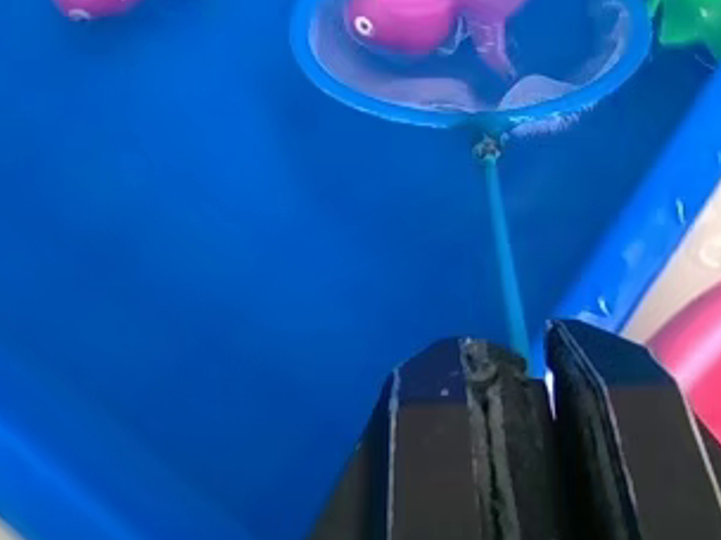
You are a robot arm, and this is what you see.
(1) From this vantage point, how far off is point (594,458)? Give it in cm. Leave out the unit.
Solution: 6.7
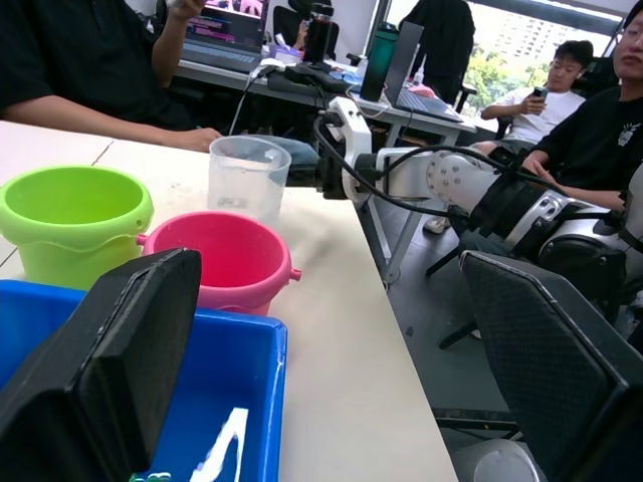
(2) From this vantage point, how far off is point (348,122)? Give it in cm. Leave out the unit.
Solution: 40.8
